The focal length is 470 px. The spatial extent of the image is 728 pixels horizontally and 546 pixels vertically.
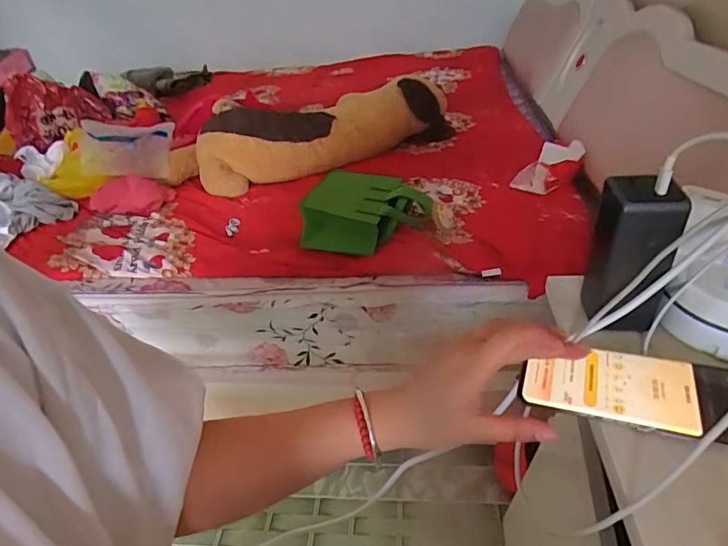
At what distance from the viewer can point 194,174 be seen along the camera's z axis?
4.681ft

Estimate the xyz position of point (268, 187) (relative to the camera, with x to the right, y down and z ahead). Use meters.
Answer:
(-0.278, -0.250, 1.376)

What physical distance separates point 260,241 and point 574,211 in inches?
27.39

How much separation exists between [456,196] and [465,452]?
621 millimetres

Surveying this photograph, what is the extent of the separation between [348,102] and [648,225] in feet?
4.16

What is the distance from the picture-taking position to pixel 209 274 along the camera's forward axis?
3.497ft

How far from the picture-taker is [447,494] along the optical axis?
3.537 feet

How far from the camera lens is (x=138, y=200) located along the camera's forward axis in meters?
1.33

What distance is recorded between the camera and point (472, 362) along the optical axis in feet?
1.12

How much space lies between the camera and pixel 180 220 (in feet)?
3.90

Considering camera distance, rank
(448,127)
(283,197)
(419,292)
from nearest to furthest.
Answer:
(419,292)
(283,197)
(448,127)

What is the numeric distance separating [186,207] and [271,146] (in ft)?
0.98

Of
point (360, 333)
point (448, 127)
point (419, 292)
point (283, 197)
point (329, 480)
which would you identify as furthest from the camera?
point (448, 127)

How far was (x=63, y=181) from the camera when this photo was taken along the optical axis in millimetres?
1392

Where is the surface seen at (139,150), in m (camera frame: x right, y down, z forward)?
(-0.668, -0.365, 1.403)

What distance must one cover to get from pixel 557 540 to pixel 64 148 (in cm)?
181.7

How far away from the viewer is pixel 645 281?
1.233 feet

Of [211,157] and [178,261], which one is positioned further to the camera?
[211,157]

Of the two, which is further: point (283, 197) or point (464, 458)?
point (283, 197)

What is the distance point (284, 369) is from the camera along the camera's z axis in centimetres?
107.6

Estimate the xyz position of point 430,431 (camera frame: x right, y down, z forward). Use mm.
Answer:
(50, 120, 357)

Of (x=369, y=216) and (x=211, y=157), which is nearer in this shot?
(x=369, y=216)

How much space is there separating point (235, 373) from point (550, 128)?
4.211 feet
